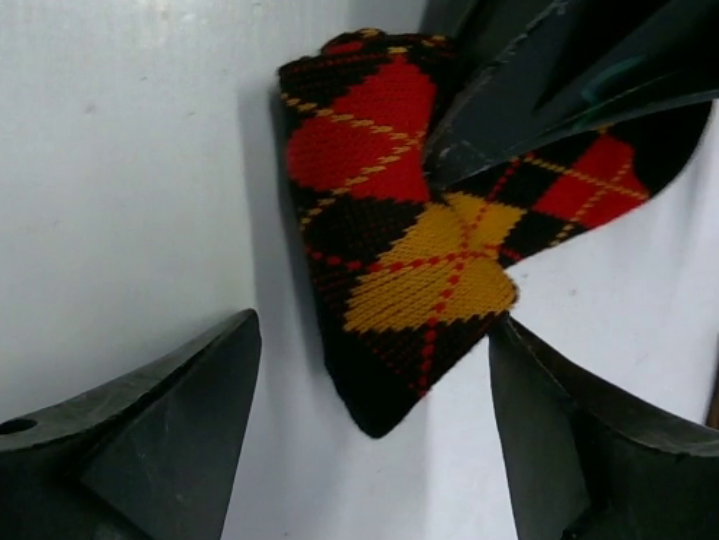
In camera coordinates, the surface at (x=164, y=477) has a depth of 9.2 cm.
The direct distance between the surface at (x=164, y=477) and the surface at (x=207, y=62) works out to 9.2 cm.
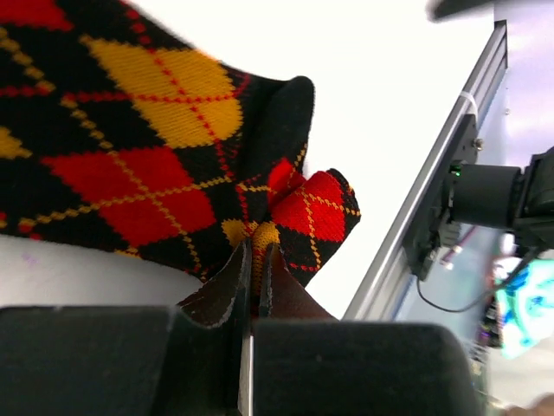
In camera coordinates, the surface at (x=538, y=280) has a depth of 62.1 cm.
The direct distance between the surface at (x=112, y=61) and the surface at (x=538, y=280) works out to 76.8 cm.
